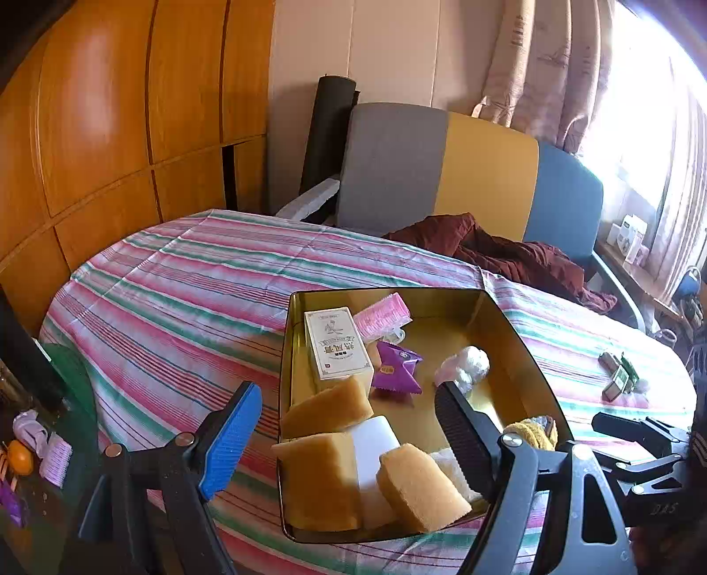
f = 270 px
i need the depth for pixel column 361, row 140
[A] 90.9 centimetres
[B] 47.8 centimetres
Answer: [A] 90.9 centimetres
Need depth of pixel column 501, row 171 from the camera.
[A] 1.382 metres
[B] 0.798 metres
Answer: [B] 0.798 metres
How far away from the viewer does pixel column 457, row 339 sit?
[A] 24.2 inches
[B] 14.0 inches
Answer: [B] 14.0 inches
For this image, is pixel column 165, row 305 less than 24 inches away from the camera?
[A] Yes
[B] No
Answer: [A] Yes
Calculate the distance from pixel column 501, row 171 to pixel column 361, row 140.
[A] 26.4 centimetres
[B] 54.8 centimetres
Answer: [B] 54.8 centimetres
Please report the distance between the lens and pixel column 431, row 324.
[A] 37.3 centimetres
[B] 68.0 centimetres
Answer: [A] 37.3 centimetres
